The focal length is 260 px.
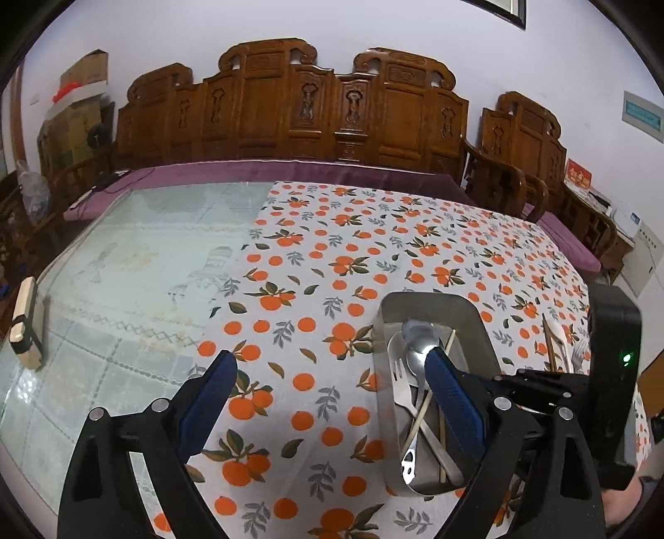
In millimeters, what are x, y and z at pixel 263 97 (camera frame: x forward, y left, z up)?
(998, 340, 925)

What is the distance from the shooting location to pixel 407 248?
1.416 ft

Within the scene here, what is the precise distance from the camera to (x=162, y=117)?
100.3 cm

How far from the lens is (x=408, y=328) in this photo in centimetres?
26.8

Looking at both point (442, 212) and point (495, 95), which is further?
point (495, 95)

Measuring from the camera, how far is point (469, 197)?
3.258ft

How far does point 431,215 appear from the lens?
549mm

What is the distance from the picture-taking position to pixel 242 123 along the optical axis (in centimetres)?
106.3

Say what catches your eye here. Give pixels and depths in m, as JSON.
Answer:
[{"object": "orange-print desk", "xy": [332, 257], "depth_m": 0.398}]

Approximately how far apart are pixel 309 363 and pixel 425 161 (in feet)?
3.971

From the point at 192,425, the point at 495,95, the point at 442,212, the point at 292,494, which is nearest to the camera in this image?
the point at 192,425

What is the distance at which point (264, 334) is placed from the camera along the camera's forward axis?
284mm

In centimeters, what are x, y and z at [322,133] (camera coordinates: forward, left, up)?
(108.9, 4.6, 72.0)

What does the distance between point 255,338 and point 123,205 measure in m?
0.638

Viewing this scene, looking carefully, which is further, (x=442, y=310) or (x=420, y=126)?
(x=420, y=126)

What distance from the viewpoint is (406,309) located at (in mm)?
289

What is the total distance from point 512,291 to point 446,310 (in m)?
0.203

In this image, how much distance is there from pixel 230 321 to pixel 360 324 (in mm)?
158
